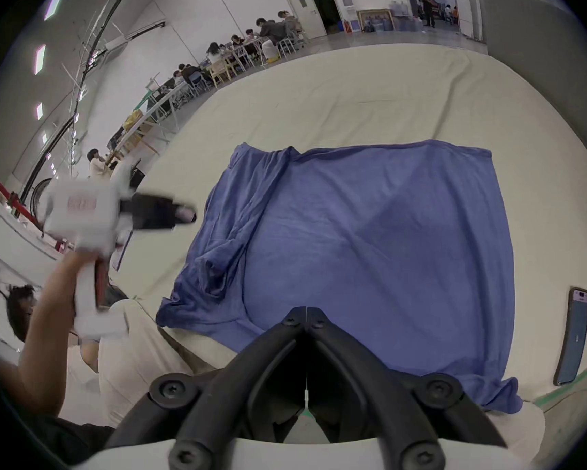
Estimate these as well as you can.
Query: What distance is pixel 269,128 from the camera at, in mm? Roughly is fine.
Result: 478 mm
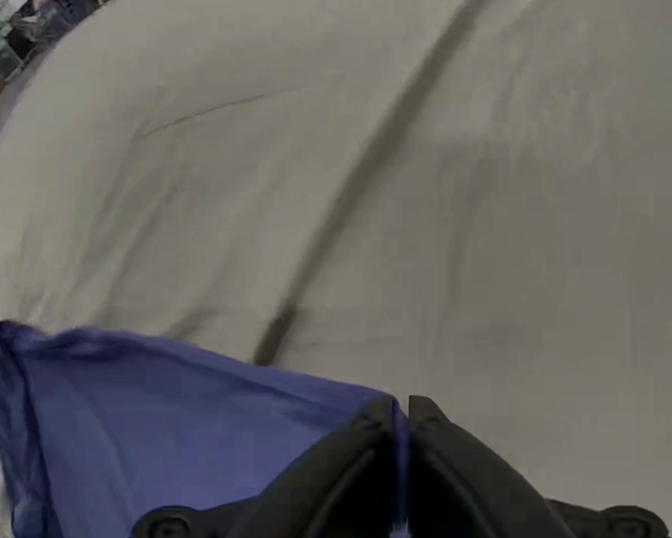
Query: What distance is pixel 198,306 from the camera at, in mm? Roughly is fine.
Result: 209 mm
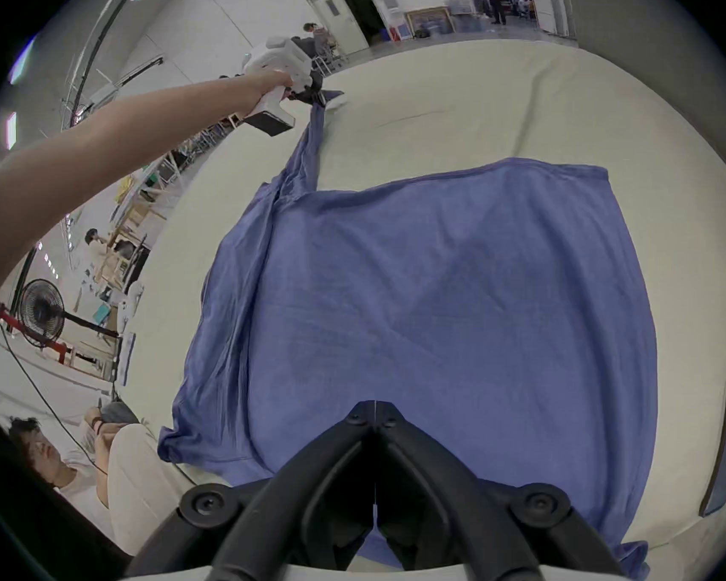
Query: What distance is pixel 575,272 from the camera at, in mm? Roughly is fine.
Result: 146 mm
